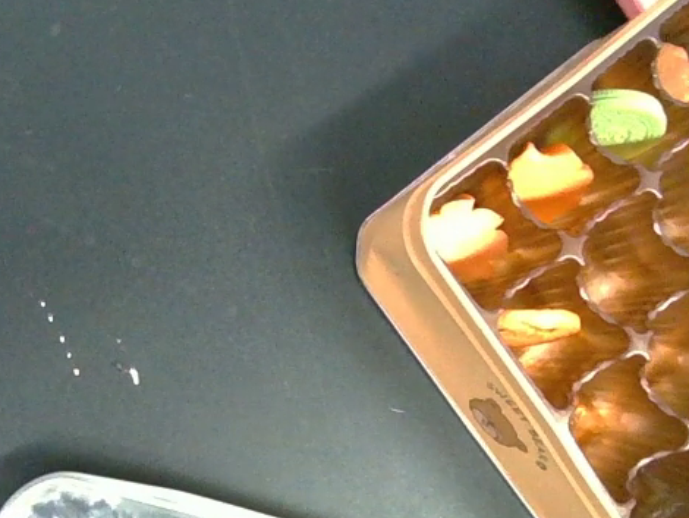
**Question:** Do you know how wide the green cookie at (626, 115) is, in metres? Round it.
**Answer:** 0.02m

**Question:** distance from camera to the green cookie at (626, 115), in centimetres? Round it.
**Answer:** 24cm

